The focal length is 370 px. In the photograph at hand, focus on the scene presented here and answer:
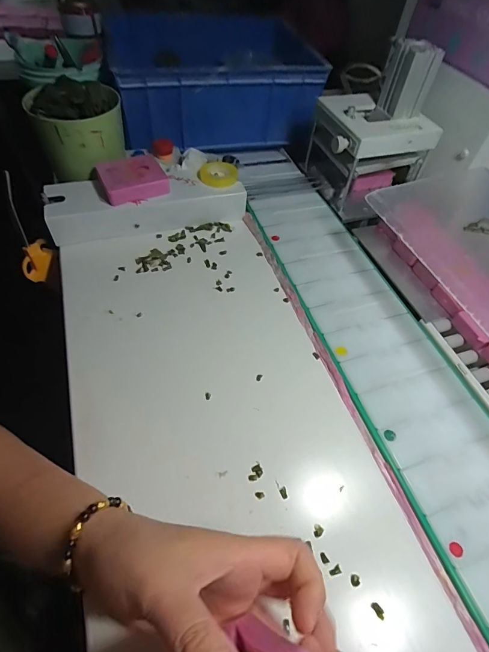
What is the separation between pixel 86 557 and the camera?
19.8cm

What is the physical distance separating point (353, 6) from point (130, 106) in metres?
1.063

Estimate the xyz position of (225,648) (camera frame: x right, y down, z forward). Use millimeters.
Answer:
(-7, 124, 141)

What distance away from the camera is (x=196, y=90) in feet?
1.796

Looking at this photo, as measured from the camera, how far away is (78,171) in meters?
0.519

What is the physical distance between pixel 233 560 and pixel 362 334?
0.278 meters

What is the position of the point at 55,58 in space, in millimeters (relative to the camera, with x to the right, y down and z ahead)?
(-263, -371, 506)

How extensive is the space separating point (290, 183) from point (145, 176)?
235 millimetres

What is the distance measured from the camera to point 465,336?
421mm

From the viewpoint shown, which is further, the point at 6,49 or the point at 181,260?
the point at 6,49

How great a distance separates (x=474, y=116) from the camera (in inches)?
18.70

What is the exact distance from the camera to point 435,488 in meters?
0.312

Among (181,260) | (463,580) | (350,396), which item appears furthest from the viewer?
(181,260)

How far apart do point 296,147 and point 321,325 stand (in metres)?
0.413

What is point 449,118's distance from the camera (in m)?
0.494

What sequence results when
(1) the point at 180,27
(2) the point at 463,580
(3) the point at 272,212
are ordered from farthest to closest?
(1) the point at 180,27
(3) the point at 272,212
(2) the point at 463,580

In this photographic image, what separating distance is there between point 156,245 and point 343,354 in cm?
27.2

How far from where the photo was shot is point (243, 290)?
0.448m

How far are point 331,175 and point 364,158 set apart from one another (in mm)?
135

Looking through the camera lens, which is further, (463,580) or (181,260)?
(181,260)

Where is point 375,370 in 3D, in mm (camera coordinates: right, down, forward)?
(136, 46, 378)

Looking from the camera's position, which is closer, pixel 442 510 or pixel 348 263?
pixel 442 510

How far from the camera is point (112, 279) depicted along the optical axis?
1.452ft
